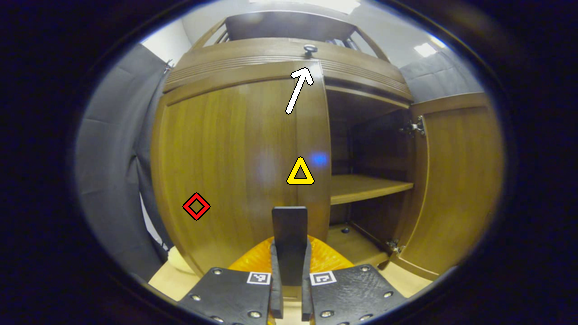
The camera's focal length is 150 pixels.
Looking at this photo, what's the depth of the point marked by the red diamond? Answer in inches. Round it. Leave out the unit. 4
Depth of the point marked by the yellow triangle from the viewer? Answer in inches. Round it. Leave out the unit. 4
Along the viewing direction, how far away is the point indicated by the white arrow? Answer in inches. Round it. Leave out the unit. 4
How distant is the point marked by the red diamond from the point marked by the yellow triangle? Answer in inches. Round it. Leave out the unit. 4
